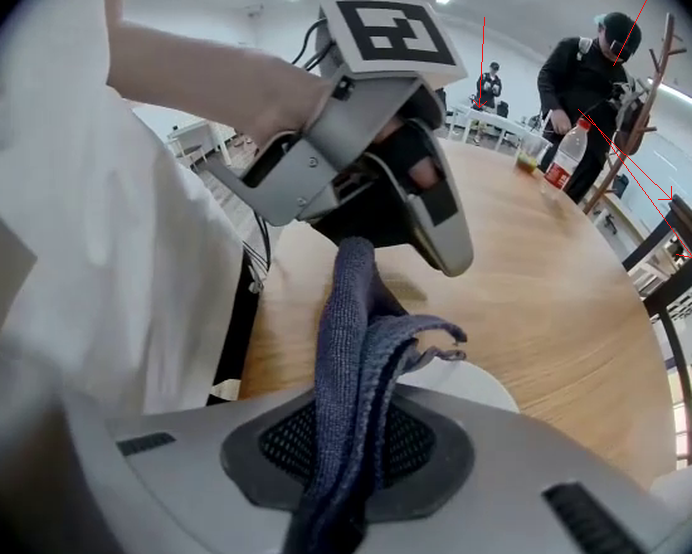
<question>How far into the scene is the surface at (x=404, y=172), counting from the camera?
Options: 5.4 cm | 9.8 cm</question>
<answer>9.8 cm</answer>
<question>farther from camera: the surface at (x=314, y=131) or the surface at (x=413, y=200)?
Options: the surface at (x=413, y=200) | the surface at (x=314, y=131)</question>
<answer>the surface at (x=413, y=200)</answer>
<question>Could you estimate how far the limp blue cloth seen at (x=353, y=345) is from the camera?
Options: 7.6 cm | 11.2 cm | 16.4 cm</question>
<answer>7.6 cm</answer>
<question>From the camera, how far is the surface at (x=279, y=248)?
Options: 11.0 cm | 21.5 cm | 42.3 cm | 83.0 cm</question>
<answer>21.5 cm</answer>
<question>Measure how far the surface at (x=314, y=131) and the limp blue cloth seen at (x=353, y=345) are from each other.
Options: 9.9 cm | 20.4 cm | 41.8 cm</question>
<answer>9.9 cm</answer>
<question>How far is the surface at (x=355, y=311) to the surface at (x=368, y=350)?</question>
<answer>1.9 cm</answer>
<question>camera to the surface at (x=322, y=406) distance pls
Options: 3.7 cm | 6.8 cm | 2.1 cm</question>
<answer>6.8 cm</answer>
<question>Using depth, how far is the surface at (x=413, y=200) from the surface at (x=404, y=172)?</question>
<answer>1.7 cm</answer>
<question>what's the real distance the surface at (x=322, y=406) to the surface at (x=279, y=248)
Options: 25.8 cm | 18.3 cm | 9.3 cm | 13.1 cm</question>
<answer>18.3 cm</answer>
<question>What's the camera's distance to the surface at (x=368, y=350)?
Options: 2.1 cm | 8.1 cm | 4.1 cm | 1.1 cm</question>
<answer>8.1 cm</answer>
